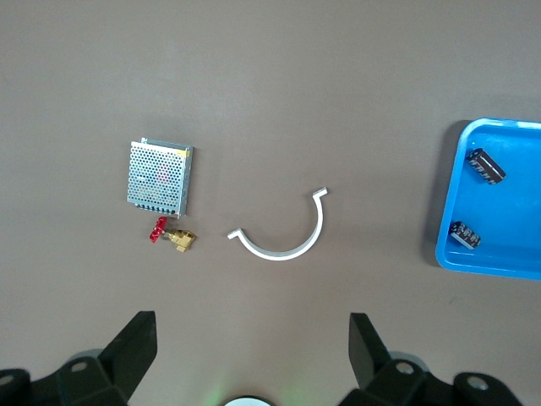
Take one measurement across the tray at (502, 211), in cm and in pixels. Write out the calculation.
Physical span ≈ 26.3 cm
Opposite edges: (487, 273), (503, 119)
Apparent span = √((503 - 487)² + (273 - 119)²) = 155 px
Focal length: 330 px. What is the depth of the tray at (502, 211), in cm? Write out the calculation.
Depth = focal length × physical span / apparent span = 330 × 26.3 / 155 = 56.0 cm
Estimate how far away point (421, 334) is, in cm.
64.3
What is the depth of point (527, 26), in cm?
51.5
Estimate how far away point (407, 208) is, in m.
0.591
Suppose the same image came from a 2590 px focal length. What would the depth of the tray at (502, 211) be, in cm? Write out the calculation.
Depth = focal length × physical span / apparent span = 2590 × 26.3 / 155 = 439.5 cm
